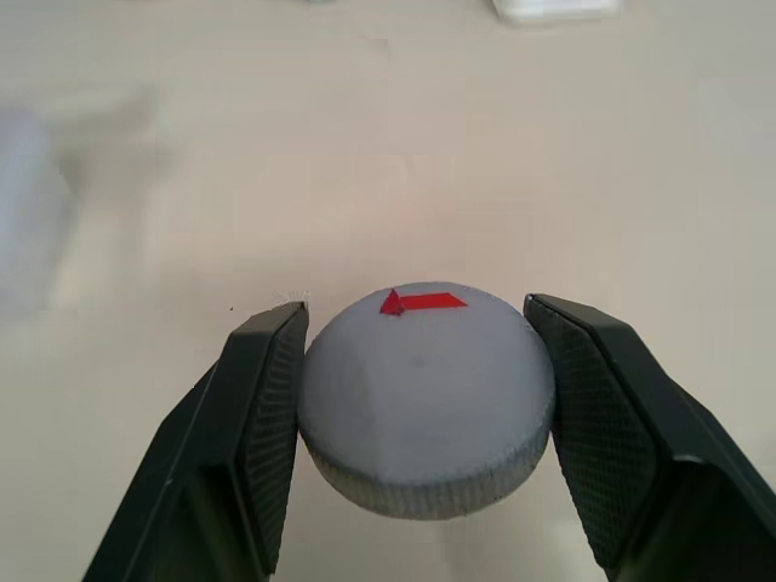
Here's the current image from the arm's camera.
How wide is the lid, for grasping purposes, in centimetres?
4.4 cm wide.
